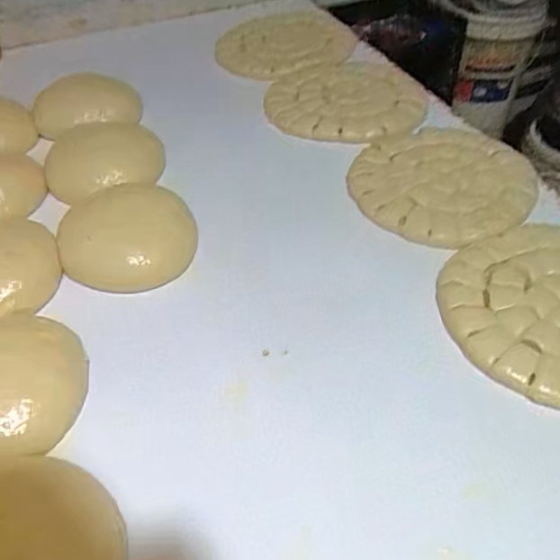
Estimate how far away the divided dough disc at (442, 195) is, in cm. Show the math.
Edges: (347, 172), (536, 201)
True size ≈ 30.9 cm
Size in the image = √((536 - 347)² + (201 - 172)²) = 191 px
Focal length ≈ 540 px
Depth = focal length · true size / size in the image = 540 · 30.9 / 191 = 87.4 cm
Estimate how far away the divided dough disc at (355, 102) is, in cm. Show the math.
Edges: (263, 102), (427, 102)
True size ≈ 31.9 cm
Size in the image = 427 - 263 = 164 px
Depth = focal length · true size / size in the image = 540 · 31.9 / 164 = 105.0 cm
